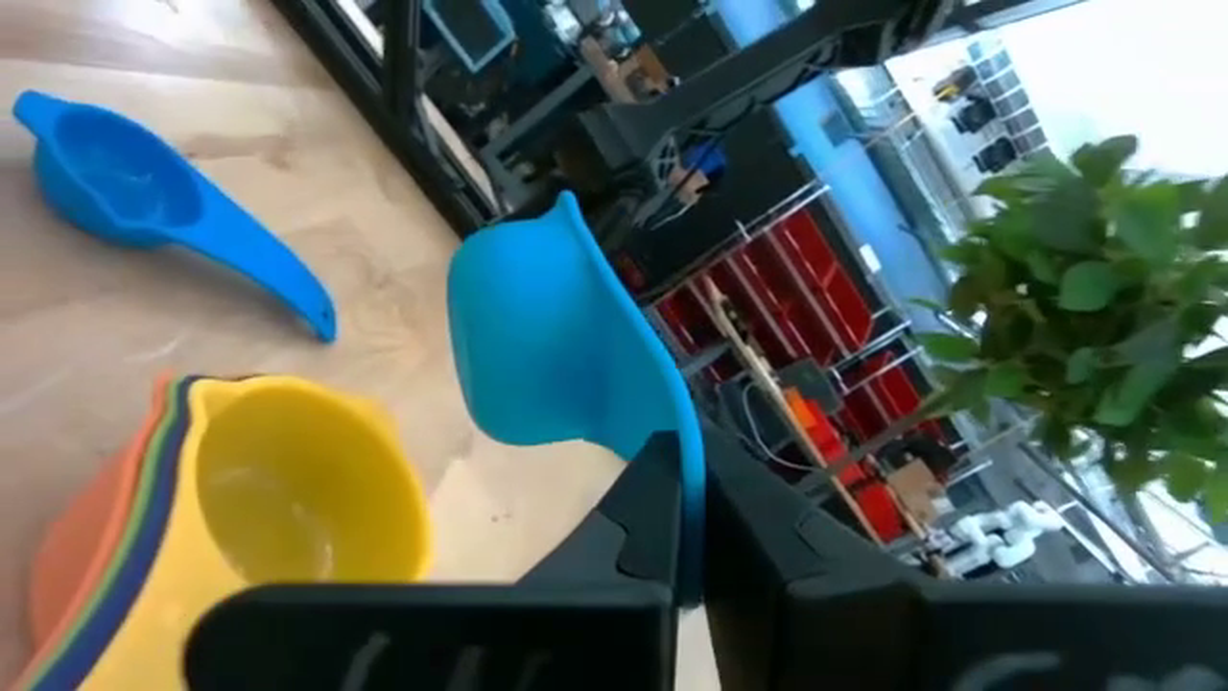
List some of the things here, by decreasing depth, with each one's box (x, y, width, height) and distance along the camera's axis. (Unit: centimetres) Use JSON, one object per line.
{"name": "cardboard box", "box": [886, 461, 68, 65], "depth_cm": 345.1}
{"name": "green leafy plant", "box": [844, 136, 384, 378], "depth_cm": 32.0}
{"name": "yellow plastic cup", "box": [83, 376, 347, 315], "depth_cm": 17.7}

